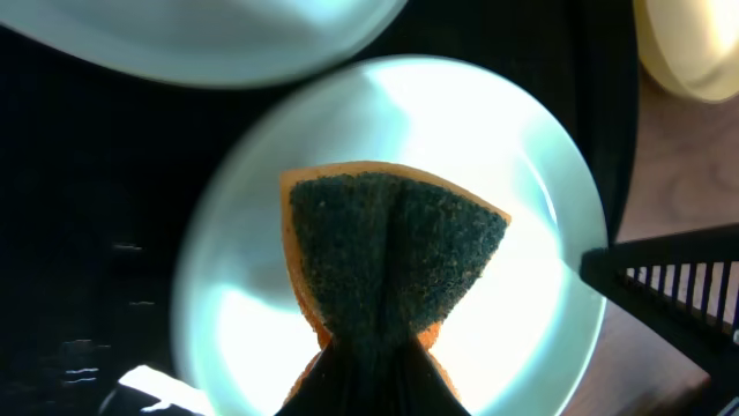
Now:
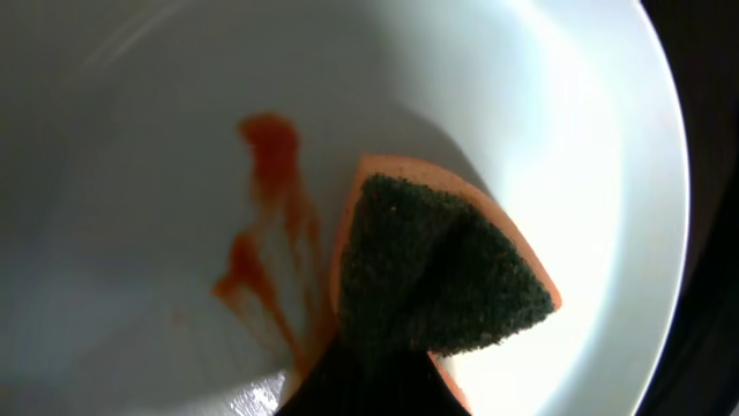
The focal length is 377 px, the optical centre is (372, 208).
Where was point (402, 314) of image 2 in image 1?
moved
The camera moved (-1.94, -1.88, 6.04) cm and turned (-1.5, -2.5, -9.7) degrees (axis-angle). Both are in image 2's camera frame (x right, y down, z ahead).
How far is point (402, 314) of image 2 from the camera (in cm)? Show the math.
Same point in image 1: it moved, so can't triangulate
Estimated depth ≈ 8.1 cm
